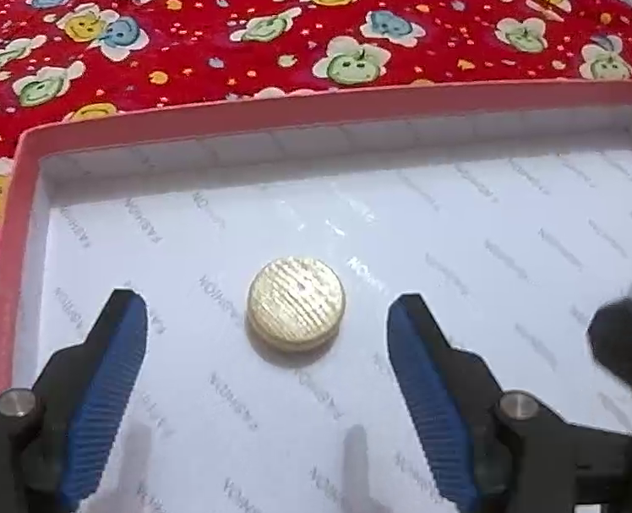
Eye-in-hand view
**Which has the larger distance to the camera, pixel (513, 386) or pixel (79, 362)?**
Pixel (513, 386)

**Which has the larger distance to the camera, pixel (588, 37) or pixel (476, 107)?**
Pixel (588, 37)

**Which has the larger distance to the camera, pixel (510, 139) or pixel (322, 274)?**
Pixel (510, 139)

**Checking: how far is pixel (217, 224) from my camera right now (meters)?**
Approximately 0.189 metres

